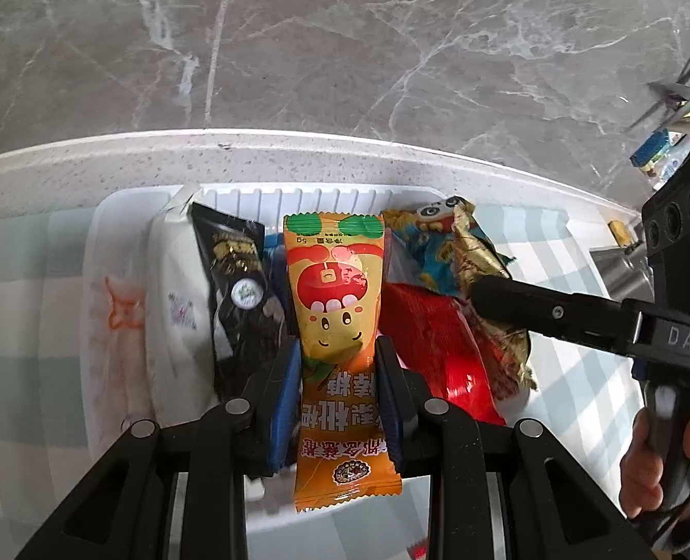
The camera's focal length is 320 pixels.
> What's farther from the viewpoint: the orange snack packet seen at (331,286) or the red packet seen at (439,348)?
The red packet is the more distant one.
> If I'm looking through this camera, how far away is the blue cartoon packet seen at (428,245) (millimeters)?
Approximately 212 millimeters.
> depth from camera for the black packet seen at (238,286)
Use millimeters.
Depth: 148 millimeters.
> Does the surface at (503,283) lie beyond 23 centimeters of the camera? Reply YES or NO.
NO
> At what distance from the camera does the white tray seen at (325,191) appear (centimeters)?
21.8 centimeters.
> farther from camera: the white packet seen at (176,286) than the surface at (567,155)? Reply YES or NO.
NO
